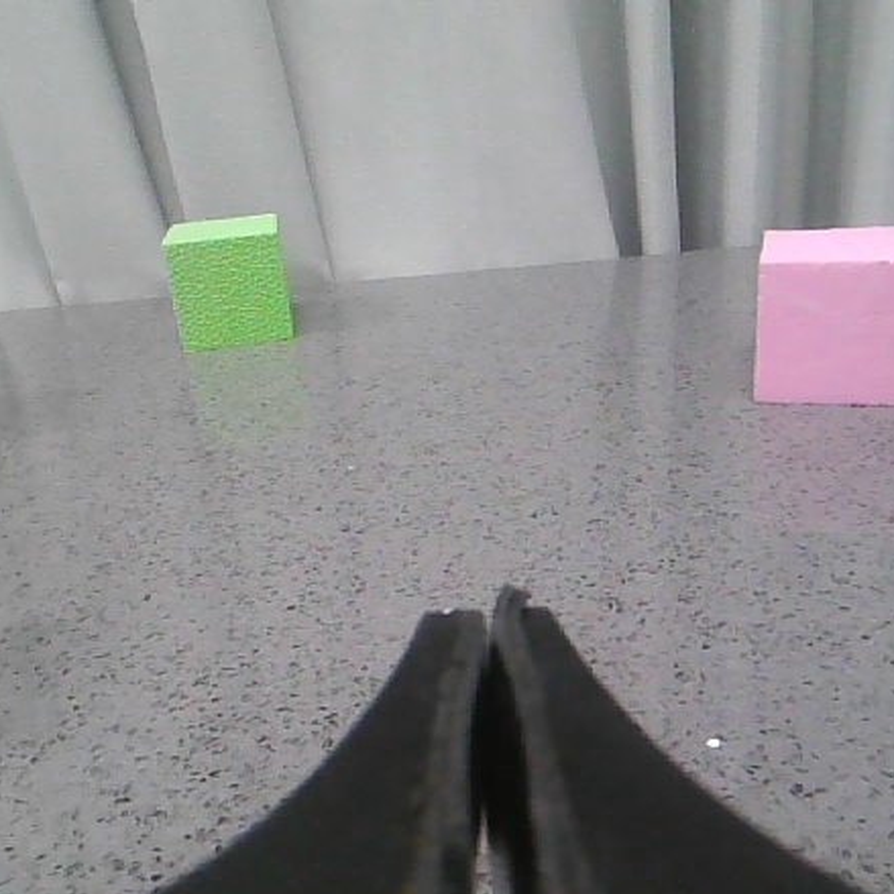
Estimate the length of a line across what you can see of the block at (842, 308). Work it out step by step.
True span ≈ 7.5 cm
Endpoints: (840, 401), (844, 228)
Apparent span = √((844 − 840)² + (401 − 228)²) = 173 px
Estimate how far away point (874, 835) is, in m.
0.203
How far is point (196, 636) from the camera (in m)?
0.291
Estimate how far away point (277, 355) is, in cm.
54.1
